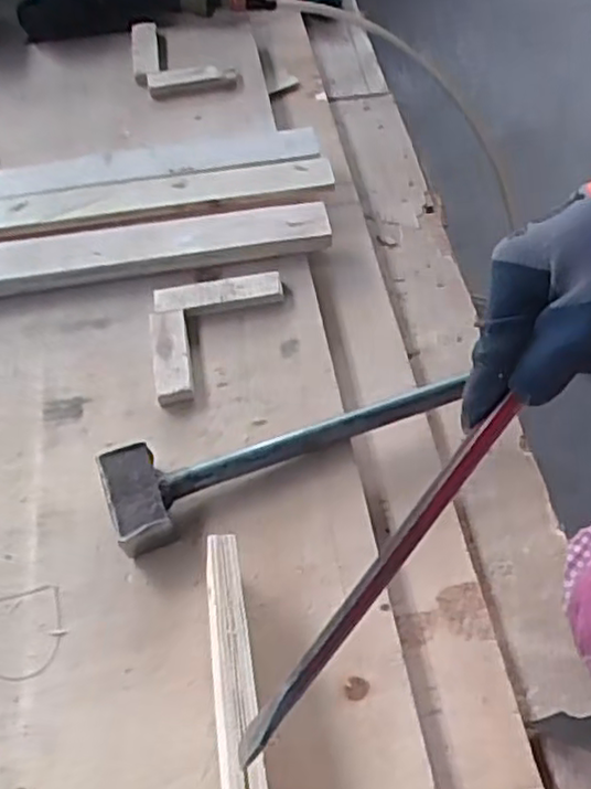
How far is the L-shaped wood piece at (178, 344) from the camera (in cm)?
68.2
